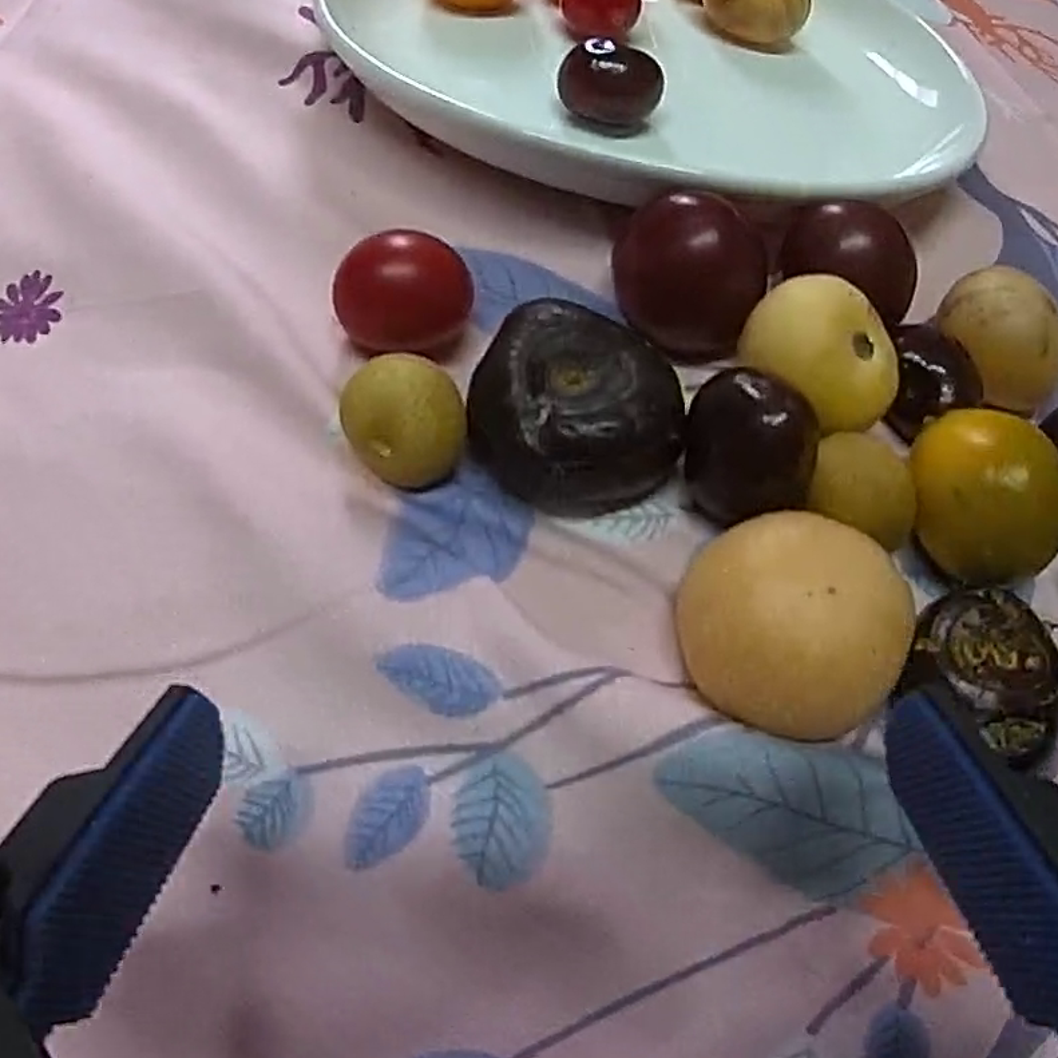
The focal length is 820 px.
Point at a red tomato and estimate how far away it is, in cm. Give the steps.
Location: (405, 292)
Edges: (332, 289), (473, 293)
Apparent span = sqrt((473 - 332)^2 + (293 - 289)^2) = 141 px
Real span ≈ 3.3 cm
Depth = focal length * real span / apparent span = 820 * 3.3 / 141 = 19.2 cm
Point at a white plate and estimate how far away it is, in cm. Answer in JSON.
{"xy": [867, 104], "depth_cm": 29.7}
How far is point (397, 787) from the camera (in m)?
0.14
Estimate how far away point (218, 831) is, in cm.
12.8
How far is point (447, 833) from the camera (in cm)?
13.3
